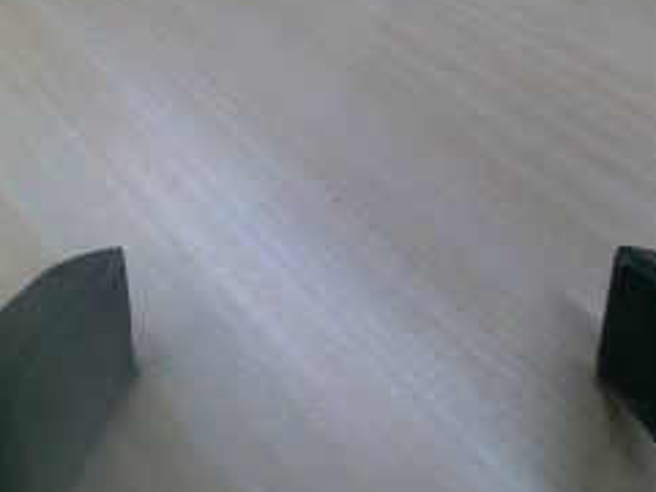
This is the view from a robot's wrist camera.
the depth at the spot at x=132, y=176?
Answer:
12.0 centimetres
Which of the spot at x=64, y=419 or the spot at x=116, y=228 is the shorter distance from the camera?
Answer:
the spot at x=64, y=419
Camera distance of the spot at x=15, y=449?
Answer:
6.0 centimetres
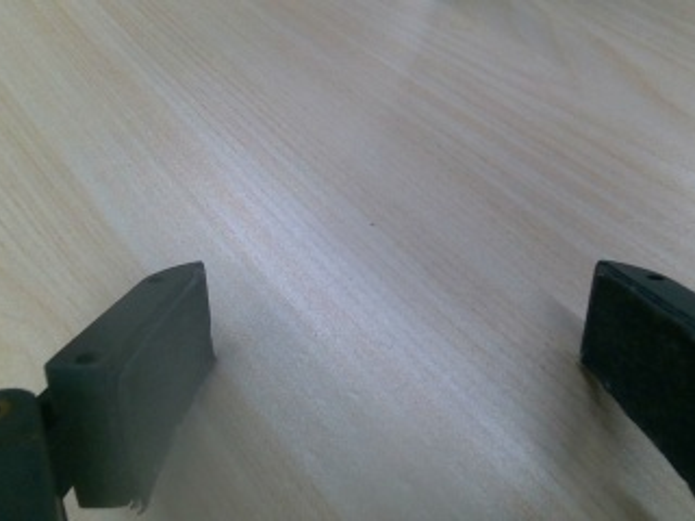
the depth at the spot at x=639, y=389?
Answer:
7.6 centimetres
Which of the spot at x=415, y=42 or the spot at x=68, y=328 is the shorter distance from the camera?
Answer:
the spot at x=68, y=328
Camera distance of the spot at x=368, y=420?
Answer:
9.6 centimetres
